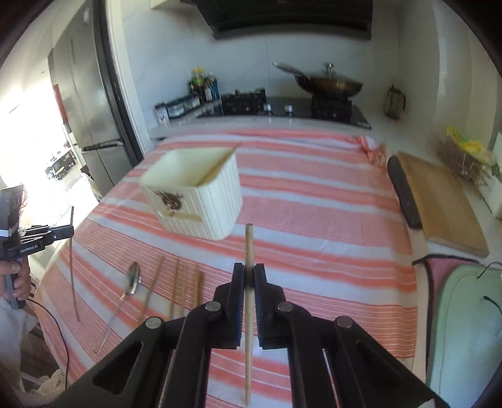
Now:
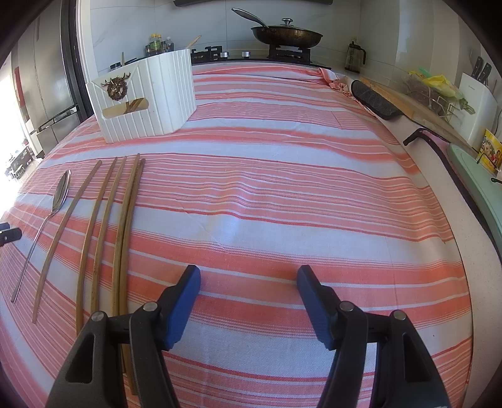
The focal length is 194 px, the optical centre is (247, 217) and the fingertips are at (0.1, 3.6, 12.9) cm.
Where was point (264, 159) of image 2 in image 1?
[290, 289]
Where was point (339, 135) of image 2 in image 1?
[358, 254]
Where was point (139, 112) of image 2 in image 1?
[194, 222]
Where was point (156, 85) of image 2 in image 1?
[207, 208]
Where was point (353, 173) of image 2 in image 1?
[353, 304]
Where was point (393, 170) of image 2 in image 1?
[389, 297]
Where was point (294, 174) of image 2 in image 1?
[308, 306]
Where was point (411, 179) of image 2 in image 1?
[401, 305]
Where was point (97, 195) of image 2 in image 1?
[169, 296]
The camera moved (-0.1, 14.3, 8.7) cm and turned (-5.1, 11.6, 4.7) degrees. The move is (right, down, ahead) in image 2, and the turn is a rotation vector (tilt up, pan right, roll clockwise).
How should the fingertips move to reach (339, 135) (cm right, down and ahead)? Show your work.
Match in image 1: (358, 254)
Lens distortion: too large to triangulate
Depth ~ 23.7 cm
Right of the camera ~ 13.2 cm
Down from the camera ~ -11.8 cm
Offset = (right, down, depth) - fingertips = (13.2, -11.8, 23.7) - (0.1, 3.6, 12.9) = (13.1, -15.4, 10.8) cm
Between the fingers? no
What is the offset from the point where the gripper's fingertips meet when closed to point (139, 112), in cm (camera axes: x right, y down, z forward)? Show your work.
Match in image 1: (194, 222)
Lens distortion: too large to triangulate
Depth ~ 21.7 cm
Right of the camera ~ -15.6 cm
Down from the camera ~ -15.2 cm
Offset = (right, down, depth) - fingertips = (-15.6, -15.2, 21.7) - (0.1, 3.6, 12.9) = (-15.7, -18.8, 8.8) cm
Between the fingers? no
